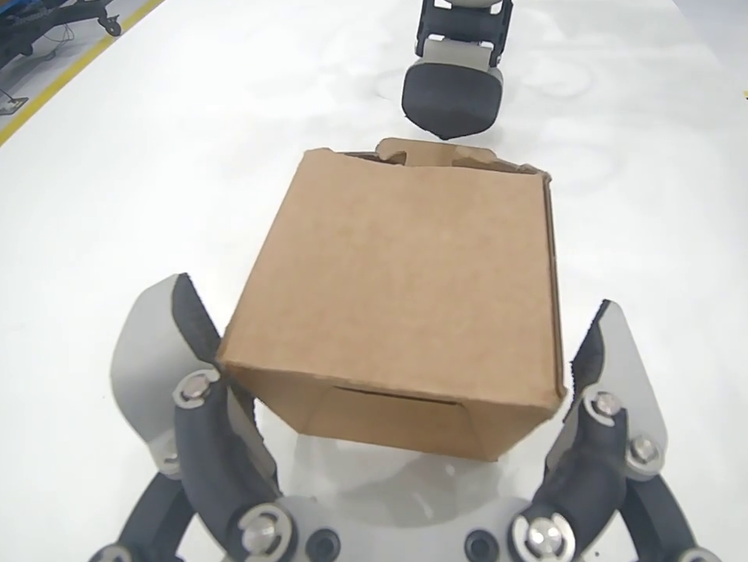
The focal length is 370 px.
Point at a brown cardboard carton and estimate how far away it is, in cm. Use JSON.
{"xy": [396, 312], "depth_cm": 9.4}
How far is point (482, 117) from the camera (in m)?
0.218
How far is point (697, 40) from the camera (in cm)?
34.9
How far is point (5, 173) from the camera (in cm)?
24.9
